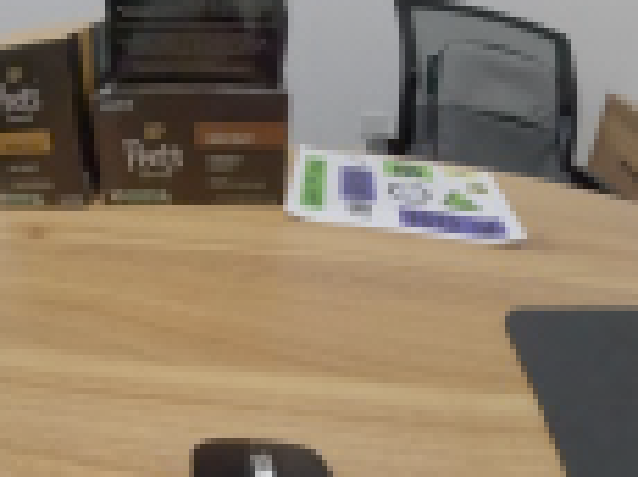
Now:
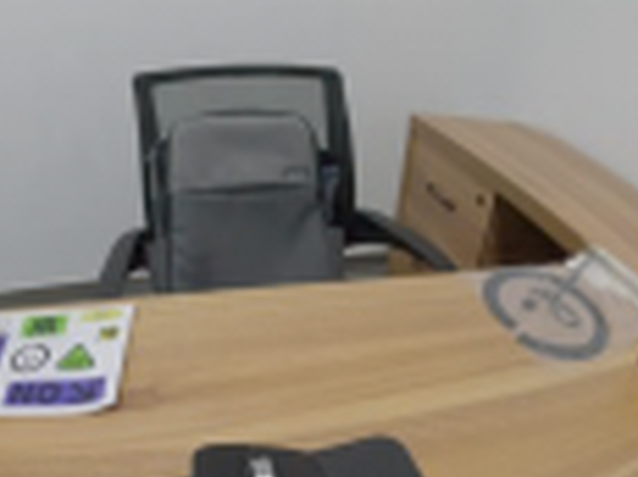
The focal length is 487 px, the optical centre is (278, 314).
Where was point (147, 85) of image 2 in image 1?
[407, 7]
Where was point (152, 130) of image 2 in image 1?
[412, 47]
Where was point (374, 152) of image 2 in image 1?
hidden
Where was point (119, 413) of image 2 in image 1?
[523, 250]
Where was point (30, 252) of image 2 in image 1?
hidden
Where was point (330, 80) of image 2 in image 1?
[560, 44]
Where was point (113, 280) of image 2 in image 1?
hidden
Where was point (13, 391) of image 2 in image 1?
[408, 215]
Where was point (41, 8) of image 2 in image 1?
out of view
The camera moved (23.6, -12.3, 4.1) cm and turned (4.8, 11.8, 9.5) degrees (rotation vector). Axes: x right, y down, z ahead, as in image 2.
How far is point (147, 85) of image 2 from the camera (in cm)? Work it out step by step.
In image 1: (407, 7)
Lens distortion: too large to triangulate
Depth by eye ≈ 82.7 cm
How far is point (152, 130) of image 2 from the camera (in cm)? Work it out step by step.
In image 1: (412, 47)
Lens distortion: too large to triangulate
Depth by eye ≈ 83.6 cm
